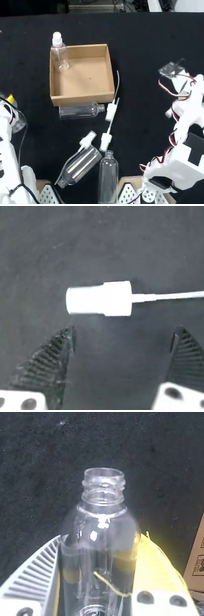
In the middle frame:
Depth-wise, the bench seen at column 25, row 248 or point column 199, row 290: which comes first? Pretty sure it's the bench seen at column 25, row 248.
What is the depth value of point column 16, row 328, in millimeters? Point column 16, row 328 sits about 150 mm away.
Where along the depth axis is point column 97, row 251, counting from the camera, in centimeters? Point column 97, row 251 sits about 12.8 cm away.
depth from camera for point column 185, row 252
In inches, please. Close to 5.2 in.
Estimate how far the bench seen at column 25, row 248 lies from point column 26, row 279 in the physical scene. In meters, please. They're about 0.021 m apart.
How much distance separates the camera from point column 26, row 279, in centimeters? Looks like 13.3 cm.
